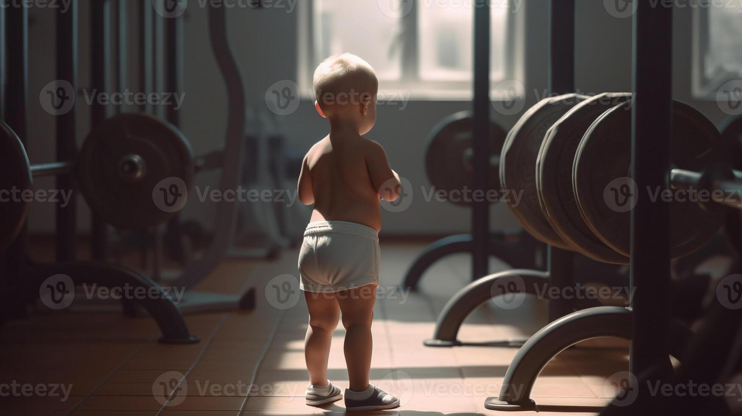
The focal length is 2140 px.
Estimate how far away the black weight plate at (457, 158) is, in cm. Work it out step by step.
Edge pixels: (465, 110), (465, 206)
True size ≈ 30.9 cm
Size in pixels = 206 − 110 = 96 px
Depth = focal length × true size / size in pixels = 2140 × 30.9 / 96 = 688.8 cm
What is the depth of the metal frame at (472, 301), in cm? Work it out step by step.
Edge pixels: (423, 342), (549, 277)
True size ≈ 38.1 cm
Size in pixels = √((549 − 423)² + (342 − 277)²) = 142 px
Depth = focal length × true size / size in pixels = 2140 × 38.1 / 142 = 574.2 cm
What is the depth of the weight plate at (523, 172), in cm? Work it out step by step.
Edge pixels: (566, 93), (551, 246)
True size ≈ 39.3 cm
Size in pixels = √((566 − 551)² + (246 − 93)²) = 154 px
Depth = focal length × true size / size in pixels = 2140 × 39.3 / 154 = 546.1 cm
